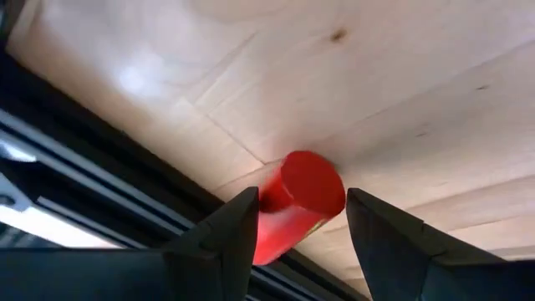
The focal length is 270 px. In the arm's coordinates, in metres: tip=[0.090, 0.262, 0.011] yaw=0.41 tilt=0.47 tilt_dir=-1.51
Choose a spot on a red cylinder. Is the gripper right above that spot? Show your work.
Red cylinder: at (300, 194)
Spot straight below the gripper: (294, 200)
Offset right in the picture ≈ 0.001 m
Offset up in the picture ≈ 0.009 m
Picture right, in the arm's axes = (cos(yaw), sin(yaw)) = (cos(0.41), sin(0.41)) = (0.917, 0.399)
Picture up, in the arm's axes = (-sin(yaw), cos(yaw)) = (-0.399, 0.917)
Move = offset right · picture right + offset up · picture up = 0.001 · (0.917, 0.399) + 0.009 · (-0.399, 0.917) = (-0.003, 0.009) m
New position = tip + move = (0.090, 0.262) + (-0.003, 0.009) = (0.087, 0.271) m
Length of the move = √((-0.003)² + 0.009²) = 0.009 m
Lined up (within 0.02 m)? 0.009 < 0.02, so yes
